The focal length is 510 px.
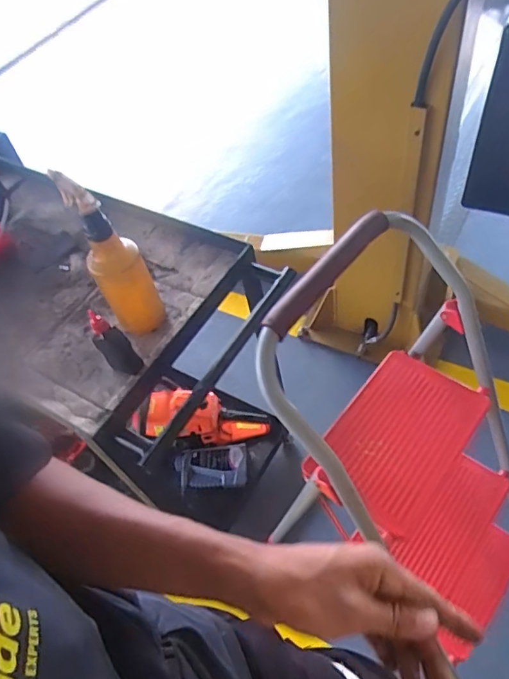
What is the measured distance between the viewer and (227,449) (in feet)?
4.94

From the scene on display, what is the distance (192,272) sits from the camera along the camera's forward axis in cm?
99.2

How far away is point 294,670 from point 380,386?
0.48m

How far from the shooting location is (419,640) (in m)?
0.36

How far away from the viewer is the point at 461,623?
36.8cm

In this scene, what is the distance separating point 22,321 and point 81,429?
0.32 metres

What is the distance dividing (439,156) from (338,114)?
1.018ft

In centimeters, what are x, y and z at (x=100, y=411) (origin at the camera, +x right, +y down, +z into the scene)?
(-24.8, 11.7, 84.2)

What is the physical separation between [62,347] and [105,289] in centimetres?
17.1

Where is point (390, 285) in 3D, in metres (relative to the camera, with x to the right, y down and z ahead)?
(0.447, -0.178, 1.667)

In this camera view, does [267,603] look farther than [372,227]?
No

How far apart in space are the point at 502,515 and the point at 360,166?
3.143 ft

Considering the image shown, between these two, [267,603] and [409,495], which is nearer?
[267,603]

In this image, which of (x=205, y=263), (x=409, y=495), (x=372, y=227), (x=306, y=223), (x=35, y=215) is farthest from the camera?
(x=306, y=223)

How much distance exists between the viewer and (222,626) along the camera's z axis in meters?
0.56

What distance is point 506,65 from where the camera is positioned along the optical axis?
102.6 centimetres

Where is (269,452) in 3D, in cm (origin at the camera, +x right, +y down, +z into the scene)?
(4.7, 33.9, 154.2)

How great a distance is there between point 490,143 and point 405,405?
2.178ft

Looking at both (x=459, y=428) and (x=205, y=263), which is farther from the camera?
(x=205, y=263)

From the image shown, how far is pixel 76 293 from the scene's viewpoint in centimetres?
101.0

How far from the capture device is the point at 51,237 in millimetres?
1138

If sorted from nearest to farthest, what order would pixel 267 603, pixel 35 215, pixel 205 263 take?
pixel 267 603 < pixel 205 263 < pixel 35 215

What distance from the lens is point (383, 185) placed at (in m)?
1.36
